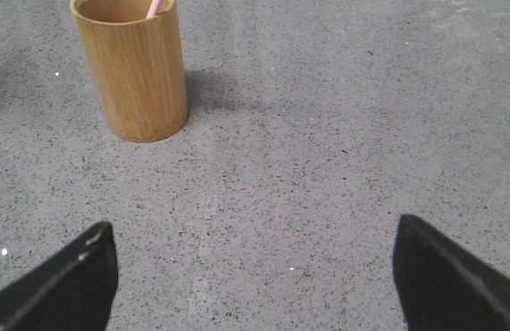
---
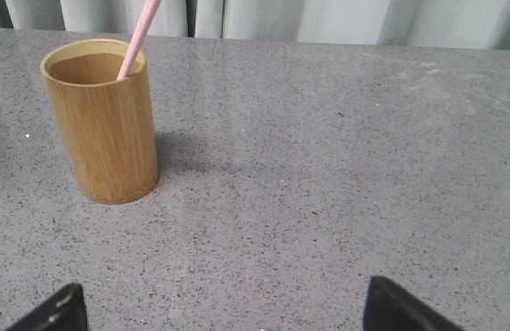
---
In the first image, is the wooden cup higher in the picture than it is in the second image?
yes
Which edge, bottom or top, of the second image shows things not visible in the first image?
top
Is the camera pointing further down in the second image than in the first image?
no
